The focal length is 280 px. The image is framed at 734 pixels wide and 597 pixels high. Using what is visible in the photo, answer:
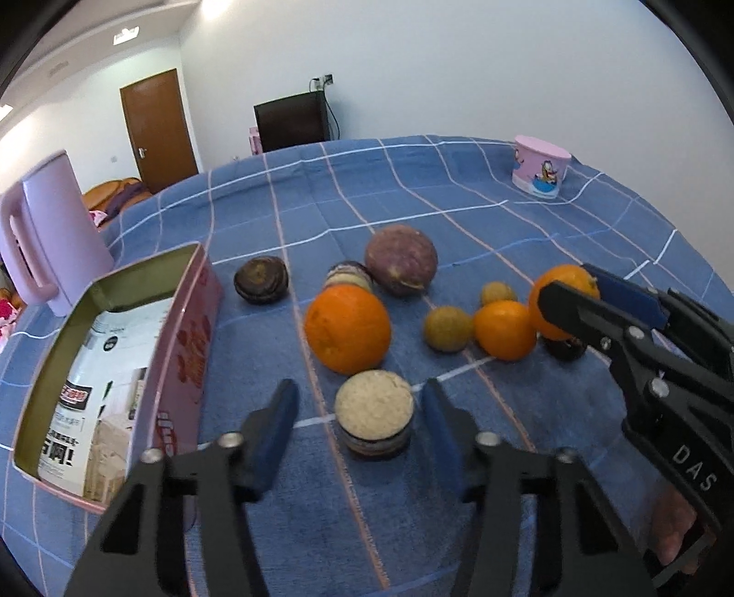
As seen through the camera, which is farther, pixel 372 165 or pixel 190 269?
pixel 372 165

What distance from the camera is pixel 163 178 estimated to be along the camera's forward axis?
2.940 meters

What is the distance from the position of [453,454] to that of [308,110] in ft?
5.815

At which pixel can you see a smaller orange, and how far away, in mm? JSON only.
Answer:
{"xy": [505, 330], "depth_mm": 137}

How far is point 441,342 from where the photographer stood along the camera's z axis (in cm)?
15.1

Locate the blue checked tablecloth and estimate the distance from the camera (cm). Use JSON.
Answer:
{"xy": [459, 216], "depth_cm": 28.8}

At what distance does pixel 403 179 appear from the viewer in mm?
376

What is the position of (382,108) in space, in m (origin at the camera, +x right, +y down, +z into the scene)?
(0.121, -1.071, 1.172)

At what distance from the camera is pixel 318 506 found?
101mm

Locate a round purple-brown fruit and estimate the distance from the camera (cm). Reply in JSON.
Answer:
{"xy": [400, 259], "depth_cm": 17.0}

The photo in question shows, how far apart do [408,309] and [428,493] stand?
11.8 cm

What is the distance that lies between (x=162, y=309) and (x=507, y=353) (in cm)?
26.8

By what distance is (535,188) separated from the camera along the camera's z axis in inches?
13.65

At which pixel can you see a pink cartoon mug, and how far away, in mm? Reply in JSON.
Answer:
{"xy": [542, 166], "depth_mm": 315}

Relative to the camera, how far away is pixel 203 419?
0.135 m

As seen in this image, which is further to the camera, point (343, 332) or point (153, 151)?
point (153, 151)

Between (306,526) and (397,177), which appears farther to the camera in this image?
(397,177)

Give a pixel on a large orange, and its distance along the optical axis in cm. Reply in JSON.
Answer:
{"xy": [347, 326], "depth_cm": 13.1}

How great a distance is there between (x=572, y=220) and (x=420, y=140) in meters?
0.269

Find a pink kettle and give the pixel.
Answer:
(51,234)

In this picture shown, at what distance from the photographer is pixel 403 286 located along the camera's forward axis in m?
0.177

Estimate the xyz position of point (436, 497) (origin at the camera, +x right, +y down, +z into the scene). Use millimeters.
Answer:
(33, 79, 100)

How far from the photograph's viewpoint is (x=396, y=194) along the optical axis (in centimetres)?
34.4
